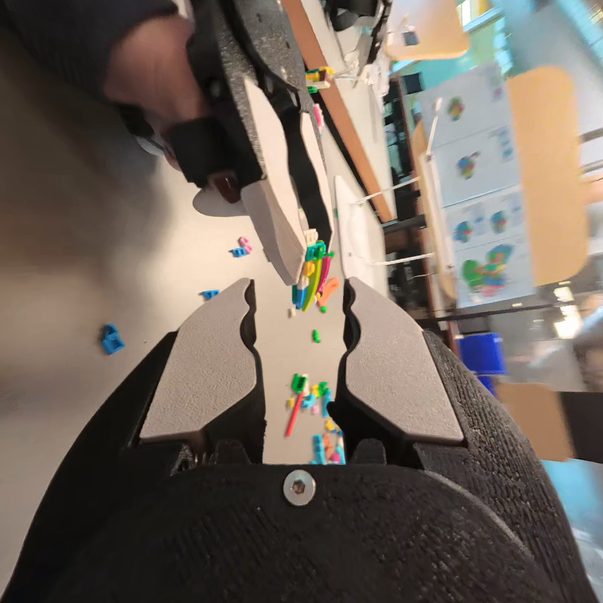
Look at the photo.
Query: Which is closest to the camera between the surface at (188, 262) and the surface at (100, 385)?
[A] the surface at (100, 385)
[B] the surface at (188, 262)
Result: A
Query: how far the surface at (188, 262) from the surface at (487, 363)
[A] 1.794 m
[B] 0.890 m
Result: A
Query: Is the surface at (114, 409) nearer the camera than the surface at (533, 373) is?
[A] No
[B] Yes
Result: B
